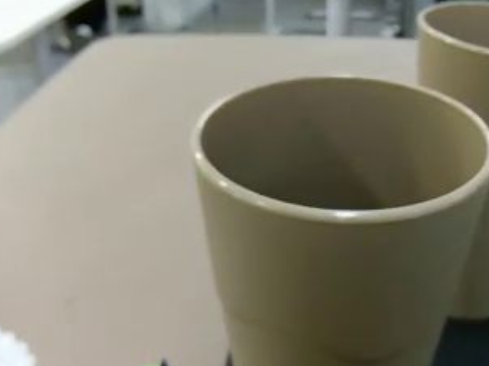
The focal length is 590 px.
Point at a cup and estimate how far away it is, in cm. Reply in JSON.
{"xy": [344, 184], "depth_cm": 21.7}
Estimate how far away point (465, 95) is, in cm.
24.2
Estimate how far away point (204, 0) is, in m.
4.12
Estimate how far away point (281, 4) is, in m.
3.98
